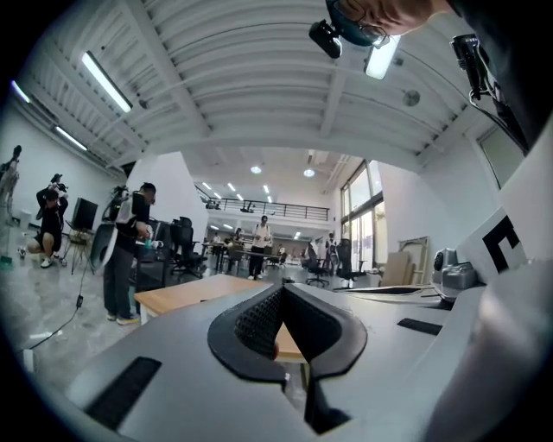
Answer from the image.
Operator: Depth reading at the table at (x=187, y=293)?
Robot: 0.65 metres
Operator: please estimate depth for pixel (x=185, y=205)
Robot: 3.90 metres
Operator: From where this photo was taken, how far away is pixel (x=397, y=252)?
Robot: 2.20 metres
